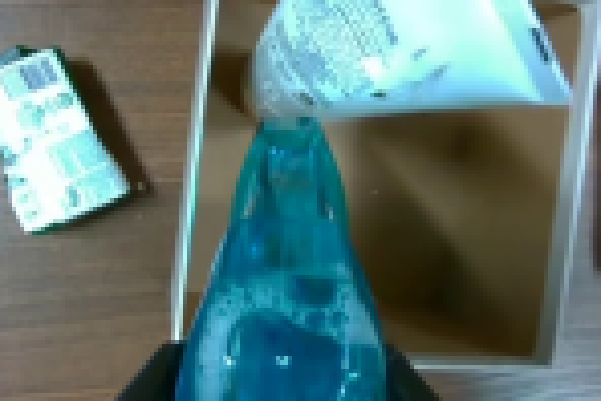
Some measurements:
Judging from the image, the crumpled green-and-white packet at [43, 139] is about 3.5 in long.
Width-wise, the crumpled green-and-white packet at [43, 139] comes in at 1.8 in.
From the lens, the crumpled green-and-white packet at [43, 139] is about 9.9 in away.
